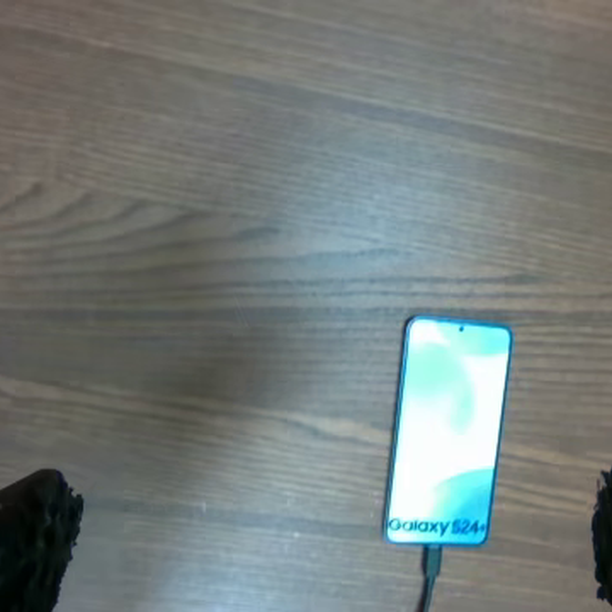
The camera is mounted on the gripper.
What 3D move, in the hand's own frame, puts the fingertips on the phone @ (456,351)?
Right 0.077 metres; down 0.121 metres; forward 0.255 metres.
